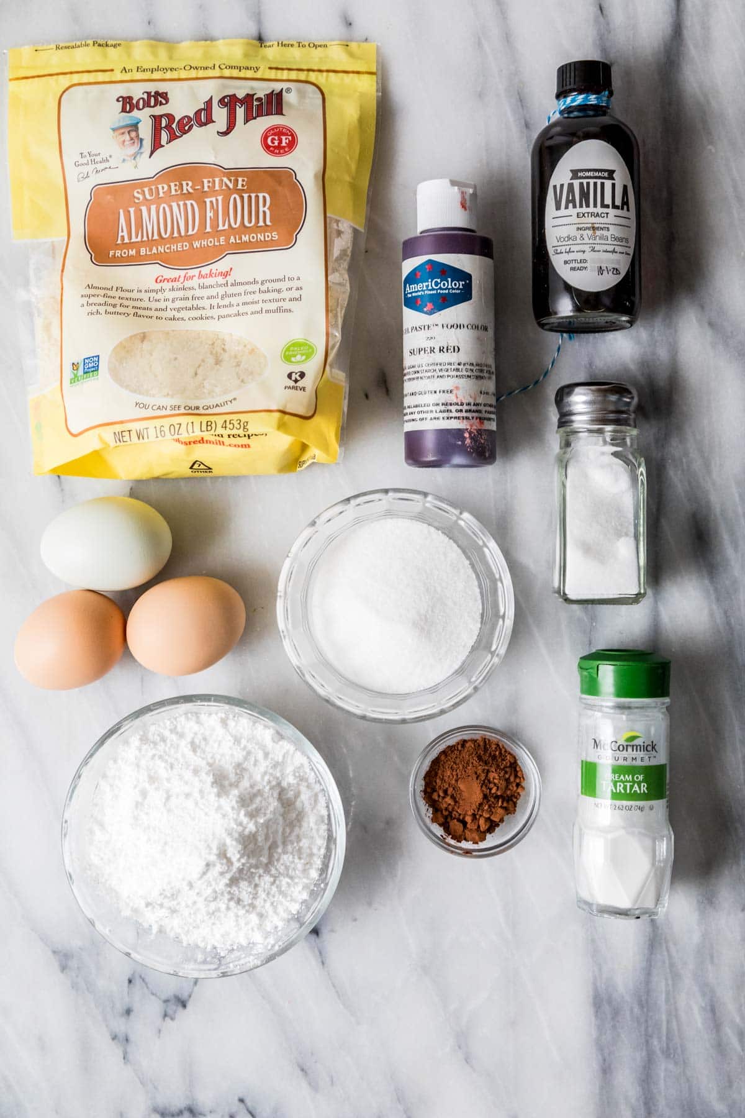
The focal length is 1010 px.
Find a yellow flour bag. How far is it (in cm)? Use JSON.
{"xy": [189, 251], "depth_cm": 44.5}
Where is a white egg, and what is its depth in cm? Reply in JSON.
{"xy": [106, 543], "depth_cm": 43.1}
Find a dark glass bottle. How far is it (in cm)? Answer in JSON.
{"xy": [585, 210], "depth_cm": 43.1}
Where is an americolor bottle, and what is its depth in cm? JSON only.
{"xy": [448, 331], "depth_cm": 43.7}
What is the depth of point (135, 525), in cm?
43.7
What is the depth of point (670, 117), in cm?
47.3
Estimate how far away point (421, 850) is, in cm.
47.3
